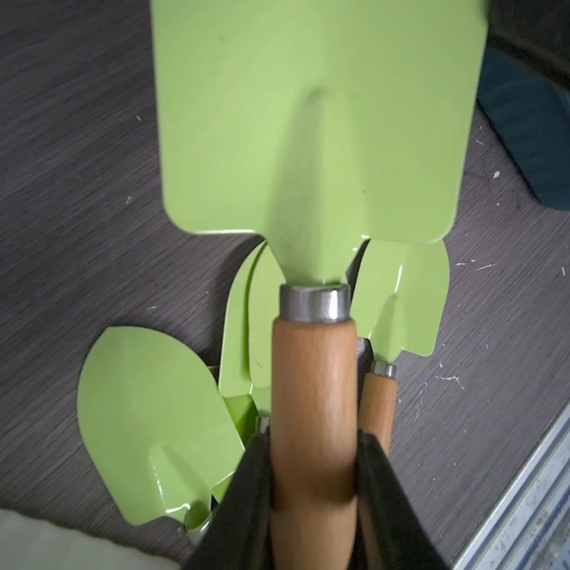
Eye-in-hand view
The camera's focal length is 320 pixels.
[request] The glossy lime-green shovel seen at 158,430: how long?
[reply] 11 cm.
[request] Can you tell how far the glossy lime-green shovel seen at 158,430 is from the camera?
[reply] 17 cm.
